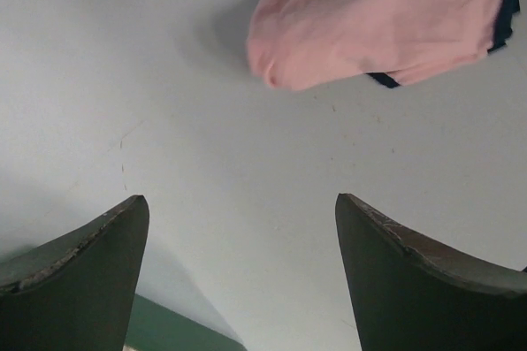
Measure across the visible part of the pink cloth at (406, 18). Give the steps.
Real size ≈ 20.2 cm
Edges: (247, 45), (500, 3)
Apparent size = √((500 - 247)² + (45 - 3)²) = 256 px
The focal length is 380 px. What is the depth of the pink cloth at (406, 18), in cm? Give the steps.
Distance from the camera = focal length · real size / apparent size = 380 · 20.2 / 256 = 30.0 cm
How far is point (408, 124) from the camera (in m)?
0.322
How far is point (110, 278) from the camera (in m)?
0.108
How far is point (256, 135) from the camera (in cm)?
31.5
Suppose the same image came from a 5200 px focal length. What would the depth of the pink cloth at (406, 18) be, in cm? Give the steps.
Distance from the camera = focal length · real size / apparent size = 5200 · 20.2 / 256 = 410.3 cm
